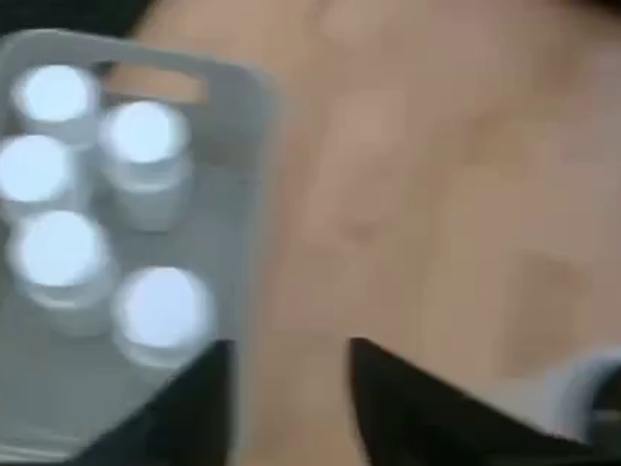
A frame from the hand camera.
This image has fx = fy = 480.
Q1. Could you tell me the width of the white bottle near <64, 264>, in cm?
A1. About 4.1 centimeters.

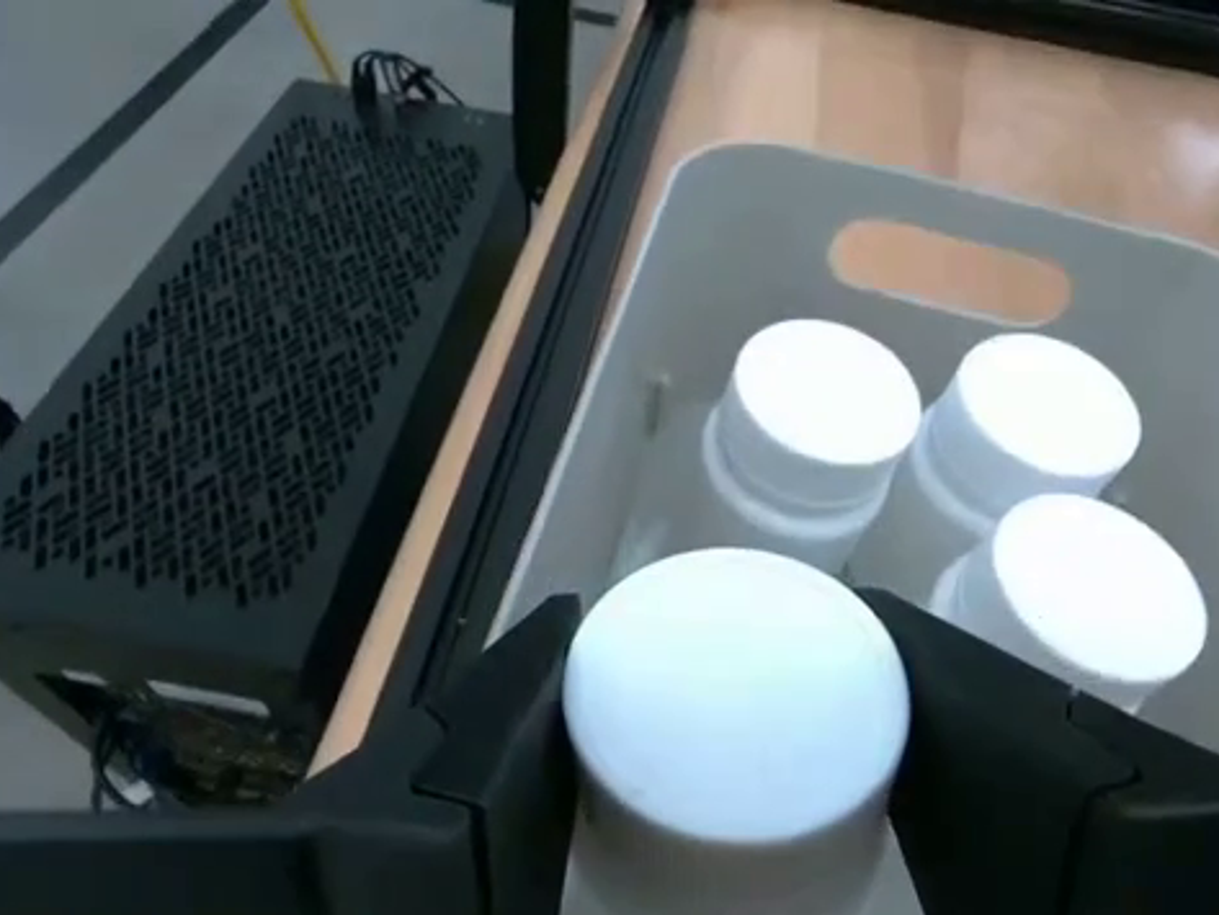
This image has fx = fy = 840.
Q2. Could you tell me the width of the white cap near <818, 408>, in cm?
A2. About 3.4 centimeters.

